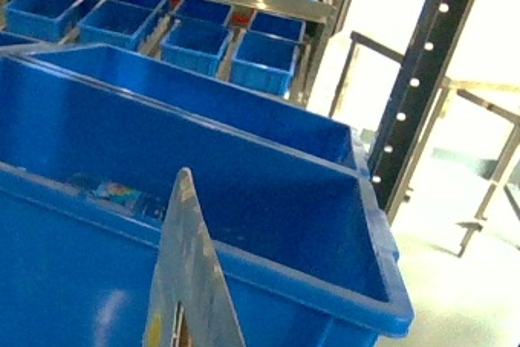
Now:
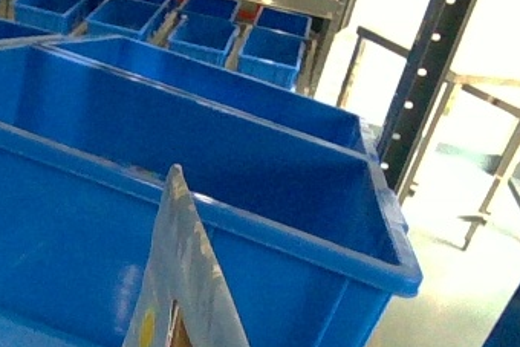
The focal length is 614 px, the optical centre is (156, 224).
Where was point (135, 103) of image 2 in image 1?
[115, 116]
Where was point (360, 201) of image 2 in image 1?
[348, 223]
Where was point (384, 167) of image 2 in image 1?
[376, 181]
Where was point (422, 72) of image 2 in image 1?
[415, 83]
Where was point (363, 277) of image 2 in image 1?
[348, 316]
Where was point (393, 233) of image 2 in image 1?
[383, 261]
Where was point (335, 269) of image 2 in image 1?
[318, 309]
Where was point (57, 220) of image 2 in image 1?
[19, 253]
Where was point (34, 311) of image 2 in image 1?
out of view
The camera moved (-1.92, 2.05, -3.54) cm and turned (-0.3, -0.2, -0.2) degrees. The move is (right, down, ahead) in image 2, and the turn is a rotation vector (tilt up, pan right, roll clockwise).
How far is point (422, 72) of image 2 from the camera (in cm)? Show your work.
In image 1: (415, 83)
Lens distortion: small
Corrected for the turn = (415, 83) rotated by (0.3, 0.2, 0.2) degrees = (418, 80)
Disparity in y = 80 - 72 = 8 px, too small to triangulate
Estimated depth ≈ 85.0 cm
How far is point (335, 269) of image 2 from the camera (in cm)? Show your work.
In image 1: (318, 309)
Lens distortion: small
Corrected for the turn = (318, 309) rotated by (0.3, 0.2, 0.2) degrees = (320, 306)
Disparity in y = 306 - 269 = 37 px
Pixels from centre = 306 - 224 = 82 px
Depth = (focal length × move down - pixels from centre × move ahead) / disparity = (614 × 2.05 - 82 × (-3.54)) / 37 = (1258.7 - (-290.28)) / 37 = 1548.98 / 37 = 41.9 cm
